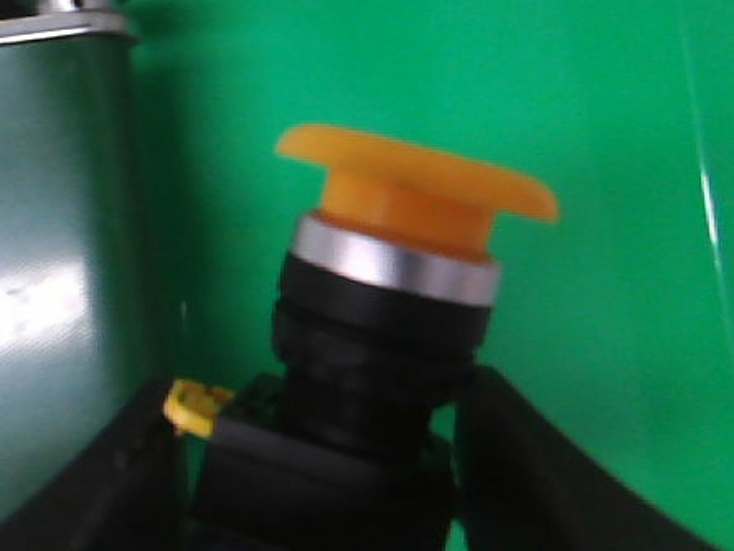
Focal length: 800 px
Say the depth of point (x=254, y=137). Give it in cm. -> About 24.7 cm
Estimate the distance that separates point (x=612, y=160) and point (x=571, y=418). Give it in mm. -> About 87 mm
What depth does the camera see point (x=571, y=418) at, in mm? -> About 273 mm
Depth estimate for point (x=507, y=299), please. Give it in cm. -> About 26.9 cm
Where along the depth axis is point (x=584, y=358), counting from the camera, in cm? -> About 27.5 cm
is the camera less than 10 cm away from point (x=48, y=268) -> No
